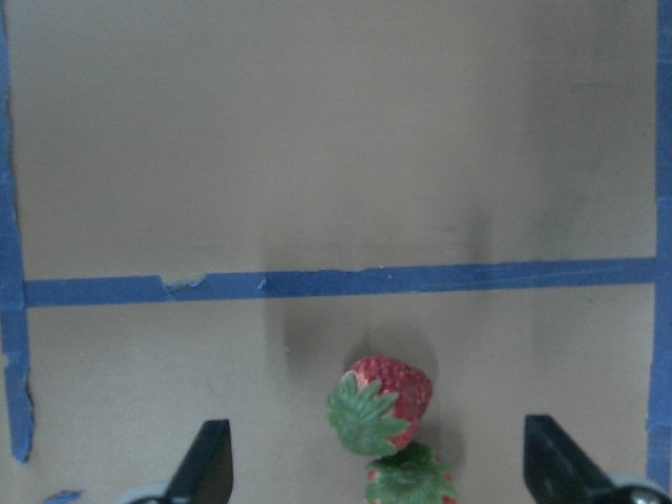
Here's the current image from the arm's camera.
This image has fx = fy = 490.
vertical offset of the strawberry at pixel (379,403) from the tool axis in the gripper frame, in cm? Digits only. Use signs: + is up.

1.0

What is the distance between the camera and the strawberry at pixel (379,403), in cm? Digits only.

15.6

